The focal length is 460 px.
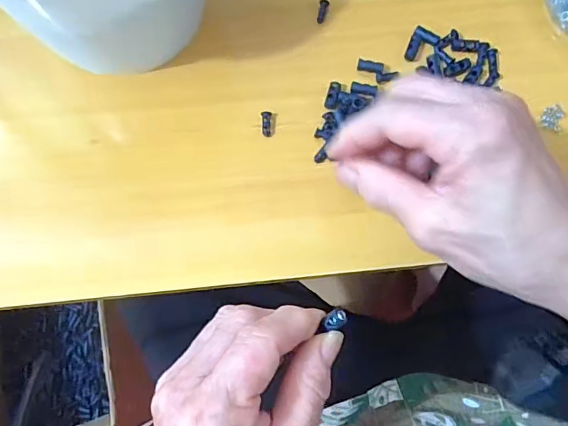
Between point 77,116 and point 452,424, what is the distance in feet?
1.184

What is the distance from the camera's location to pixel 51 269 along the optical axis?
35.7 centimetres

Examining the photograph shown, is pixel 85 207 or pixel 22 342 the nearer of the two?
pixel 85 207

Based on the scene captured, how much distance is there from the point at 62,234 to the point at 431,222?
0.295 m

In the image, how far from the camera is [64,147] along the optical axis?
0.376m

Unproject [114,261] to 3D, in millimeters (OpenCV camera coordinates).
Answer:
(-147, 42, 398)

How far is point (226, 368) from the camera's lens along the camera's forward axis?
181 mm

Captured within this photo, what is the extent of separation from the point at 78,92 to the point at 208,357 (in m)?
0.287

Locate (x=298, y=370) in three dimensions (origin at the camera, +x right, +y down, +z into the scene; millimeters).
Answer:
(6, 70, 204)

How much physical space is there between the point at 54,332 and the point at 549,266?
725 millimetres

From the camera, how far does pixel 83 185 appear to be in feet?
1.268

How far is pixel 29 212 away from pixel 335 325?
0.262 m

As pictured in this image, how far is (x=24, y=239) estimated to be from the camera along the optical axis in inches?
13.57

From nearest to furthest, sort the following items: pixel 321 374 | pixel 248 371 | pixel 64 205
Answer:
pixel 248 371
pixel 321 374
pixel 64 205

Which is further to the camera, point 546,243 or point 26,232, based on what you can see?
point 26,232

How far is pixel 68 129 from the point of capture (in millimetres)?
379

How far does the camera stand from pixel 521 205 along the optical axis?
181 millimetres

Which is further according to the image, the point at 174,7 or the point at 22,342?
the point at 22,342

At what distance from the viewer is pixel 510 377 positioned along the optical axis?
9.23 inches

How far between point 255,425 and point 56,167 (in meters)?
0.284

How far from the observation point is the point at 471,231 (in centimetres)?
19.2

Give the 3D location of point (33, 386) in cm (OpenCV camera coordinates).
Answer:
(-37.1, 25.7, 68.1)

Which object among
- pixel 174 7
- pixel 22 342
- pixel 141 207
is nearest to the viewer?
pixel 174 7
